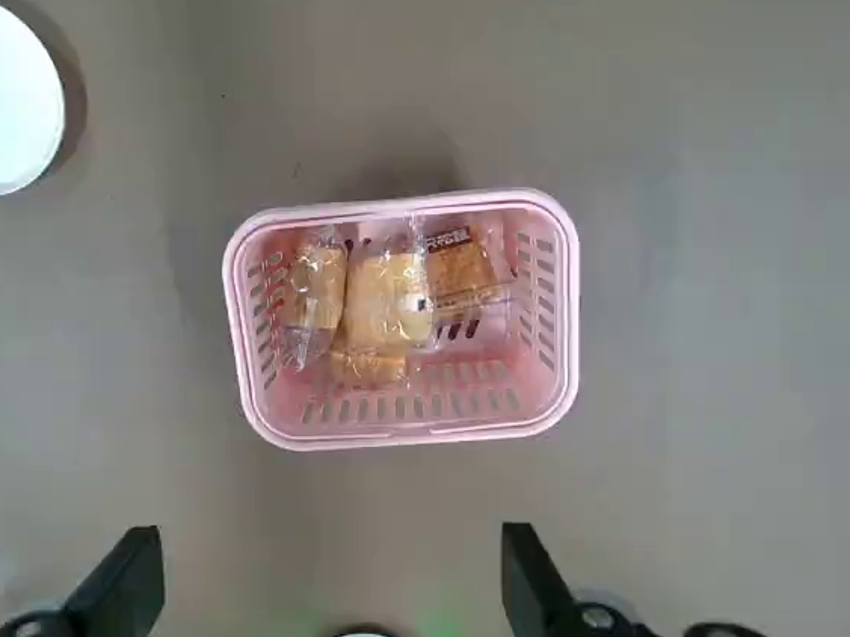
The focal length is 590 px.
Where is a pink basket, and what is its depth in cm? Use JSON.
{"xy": [498, 379], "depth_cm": 56.0}
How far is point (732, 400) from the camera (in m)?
0.618
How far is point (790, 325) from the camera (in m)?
0.594
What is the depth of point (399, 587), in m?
0.698
